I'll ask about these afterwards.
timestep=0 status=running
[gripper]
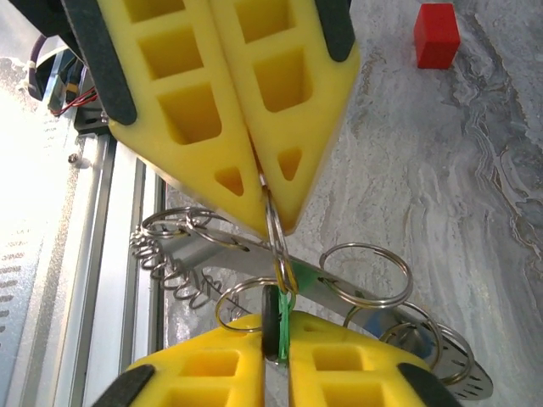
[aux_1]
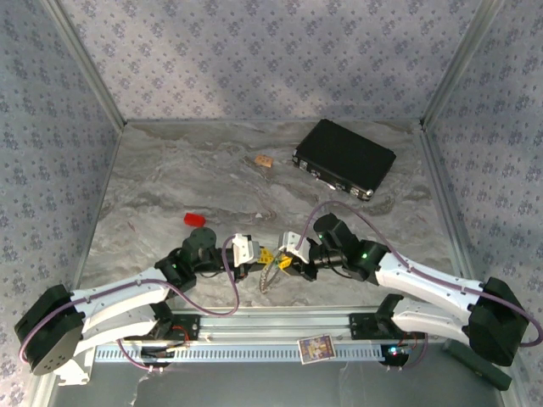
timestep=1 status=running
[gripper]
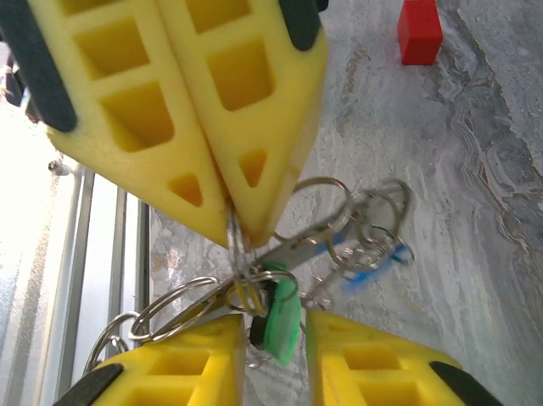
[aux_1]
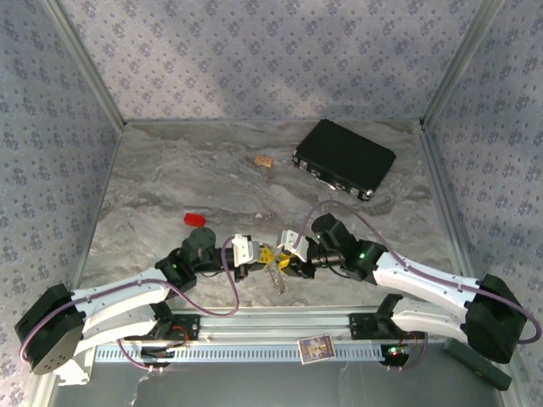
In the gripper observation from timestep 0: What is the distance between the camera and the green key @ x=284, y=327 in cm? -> 7.9 centimetres
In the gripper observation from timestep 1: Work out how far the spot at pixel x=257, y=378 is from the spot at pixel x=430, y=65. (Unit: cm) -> 31.1 centimetres
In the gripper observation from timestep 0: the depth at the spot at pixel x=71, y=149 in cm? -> 30.4 centimetres
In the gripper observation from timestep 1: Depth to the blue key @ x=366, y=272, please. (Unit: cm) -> 22.3 centimetres
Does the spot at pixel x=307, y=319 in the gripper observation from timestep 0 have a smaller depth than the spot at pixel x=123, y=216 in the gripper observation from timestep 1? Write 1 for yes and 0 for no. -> 1
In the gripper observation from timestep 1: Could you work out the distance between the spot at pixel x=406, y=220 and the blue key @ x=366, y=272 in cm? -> 5.0 centimetres
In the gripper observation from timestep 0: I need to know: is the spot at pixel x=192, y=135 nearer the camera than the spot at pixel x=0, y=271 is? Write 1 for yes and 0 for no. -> 1
